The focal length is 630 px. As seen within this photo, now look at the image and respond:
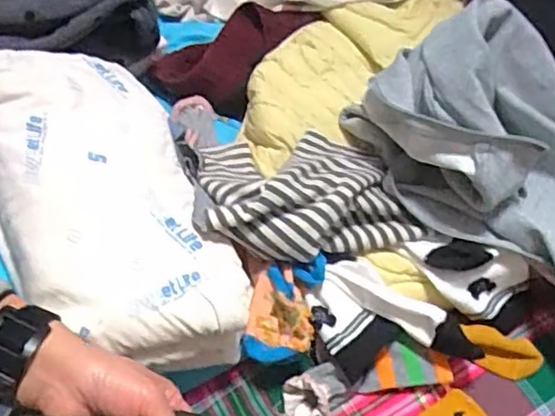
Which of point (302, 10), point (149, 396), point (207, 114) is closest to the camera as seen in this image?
point (149, 396)

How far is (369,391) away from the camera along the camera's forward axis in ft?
1.806

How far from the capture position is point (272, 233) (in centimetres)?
53.0

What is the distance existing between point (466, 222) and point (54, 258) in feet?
1.168

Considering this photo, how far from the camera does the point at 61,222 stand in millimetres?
487

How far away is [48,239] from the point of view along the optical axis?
481mm

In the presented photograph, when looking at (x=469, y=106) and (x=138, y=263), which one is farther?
(x=469, y=106)

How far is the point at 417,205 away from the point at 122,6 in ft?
1.191

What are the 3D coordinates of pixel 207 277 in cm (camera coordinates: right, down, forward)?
(-5.4, 5.4, 48.9)

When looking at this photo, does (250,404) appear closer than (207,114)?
Yes

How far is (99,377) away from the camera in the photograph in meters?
0.414

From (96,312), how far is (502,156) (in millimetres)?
340

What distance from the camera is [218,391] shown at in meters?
0.556

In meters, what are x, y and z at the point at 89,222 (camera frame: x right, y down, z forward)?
(-0.146, 0.012, 0.492)

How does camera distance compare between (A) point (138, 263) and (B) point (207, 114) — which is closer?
(A) point (138, 263)

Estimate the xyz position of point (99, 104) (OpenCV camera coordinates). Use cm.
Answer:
(-16.0, -9.3, 57.4)

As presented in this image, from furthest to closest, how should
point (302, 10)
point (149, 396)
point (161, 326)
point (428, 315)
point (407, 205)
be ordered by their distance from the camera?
1. point (302, 10)
2. point (407, 205)
3. point (428, 315)
4. point (161, 326)
5. point (149, 396)

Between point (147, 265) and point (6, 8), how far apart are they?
32.5 cm

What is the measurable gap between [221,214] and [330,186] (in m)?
0.105

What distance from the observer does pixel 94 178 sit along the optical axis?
0.511 meters

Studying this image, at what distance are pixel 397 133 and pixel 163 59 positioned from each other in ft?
1.055

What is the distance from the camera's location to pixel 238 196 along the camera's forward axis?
1.763 ft

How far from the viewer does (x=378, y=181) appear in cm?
58.5
